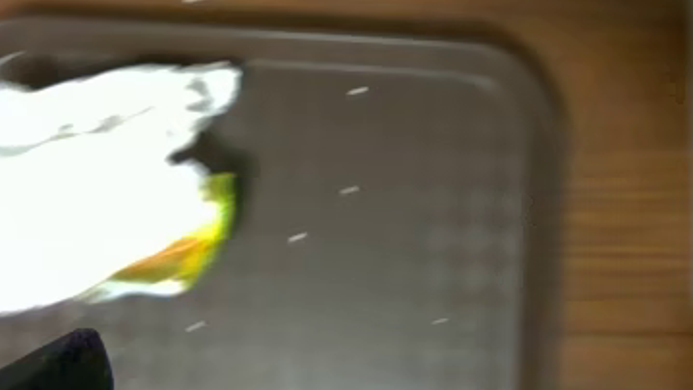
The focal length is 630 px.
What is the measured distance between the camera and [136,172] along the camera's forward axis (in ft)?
0.924

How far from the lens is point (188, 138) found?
0.284 metres

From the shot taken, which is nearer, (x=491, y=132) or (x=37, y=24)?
(x=491, y=132)

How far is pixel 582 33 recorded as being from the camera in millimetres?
284

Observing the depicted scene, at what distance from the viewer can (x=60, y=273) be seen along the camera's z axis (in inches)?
11.41

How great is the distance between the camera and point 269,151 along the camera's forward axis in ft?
0.985

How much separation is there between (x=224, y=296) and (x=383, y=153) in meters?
0.099

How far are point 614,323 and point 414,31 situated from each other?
6.50 inches

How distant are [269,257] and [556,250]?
0.133 m

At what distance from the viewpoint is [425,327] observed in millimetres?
290

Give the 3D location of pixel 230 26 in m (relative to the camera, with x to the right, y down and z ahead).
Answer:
(-0.055, -0.082, 0.304)

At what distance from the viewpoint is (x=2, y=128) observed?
0.959ft

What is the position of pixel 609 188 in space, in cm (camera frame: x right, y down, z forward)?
(12.3, -0.3, 28.2)

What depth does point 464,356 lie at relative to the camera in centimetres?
28.7

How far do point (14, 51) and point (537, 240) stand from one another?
26.8 cm

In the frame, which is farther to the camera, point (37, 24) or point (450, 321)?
point (37, 24)

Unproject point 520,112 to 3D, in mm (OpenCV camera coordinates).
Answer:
(82, -38, 286)

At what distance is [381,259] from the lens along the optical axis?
29.3 cm

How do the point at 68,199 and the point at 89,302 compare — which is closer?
the point at 68,199

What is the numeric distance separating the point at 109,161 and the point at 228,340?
9.7 cm

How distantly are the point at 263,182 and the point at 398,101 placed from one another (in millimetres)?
74
